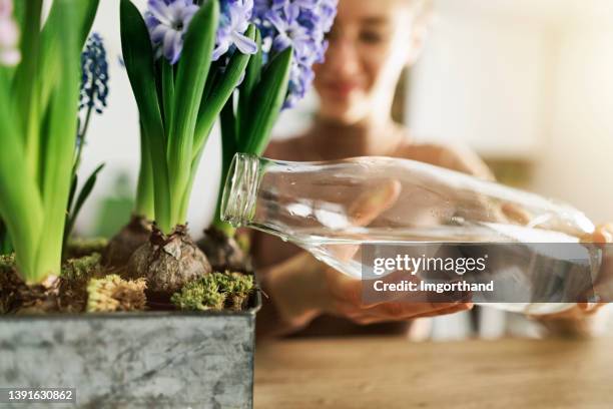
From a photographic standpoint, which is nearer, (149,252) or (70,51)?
(70,51)

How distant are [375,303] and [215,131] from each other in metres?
0.86

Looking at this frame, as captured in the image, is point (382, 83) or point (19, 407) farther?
point (382, 83)

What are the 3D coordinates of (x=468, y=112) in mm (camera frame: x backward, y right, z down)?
(-1910, 589, -334)

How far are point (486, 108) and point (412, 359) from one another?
1.54 meters

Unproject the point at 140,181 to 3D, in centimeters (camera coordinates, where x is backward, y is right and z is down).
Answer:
(-45, -14, -2)

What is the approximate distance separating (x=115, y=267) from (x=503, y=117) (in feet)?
6.03

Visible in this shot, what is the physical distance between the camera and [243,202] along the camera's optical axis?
0.38 meters

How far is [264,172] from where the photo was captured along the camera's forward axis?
395 mm

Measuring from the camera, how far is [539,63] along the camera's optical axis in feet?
6.73

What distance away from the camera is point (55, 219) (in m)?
0.31

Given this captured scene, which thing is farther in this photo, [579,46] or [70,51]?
[579,46]

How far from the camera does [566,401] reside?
491mm

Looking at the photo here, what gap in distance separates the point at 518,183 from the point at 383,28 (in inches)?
55.0

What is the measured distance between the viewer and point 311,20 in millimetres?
416

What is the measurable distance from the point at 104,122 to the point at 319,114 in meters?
0.46

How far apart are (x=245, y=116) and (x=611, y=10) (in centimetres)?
204

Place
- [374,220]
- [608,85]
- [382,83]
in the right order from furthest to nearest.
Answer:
[608,85] → [382,83] → [374,220]

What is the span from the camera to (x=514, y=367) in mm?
571

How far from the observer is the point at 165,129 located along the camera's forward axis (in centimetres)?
36

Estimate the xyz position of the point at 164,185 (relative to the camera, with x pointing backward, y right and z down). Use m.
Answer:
(-0.37, -0.10, -0.01)

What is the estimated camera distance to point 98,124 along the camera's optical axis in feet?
3.79

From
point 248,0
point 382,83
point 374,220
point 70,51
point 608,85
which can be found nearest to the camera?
point 70,51
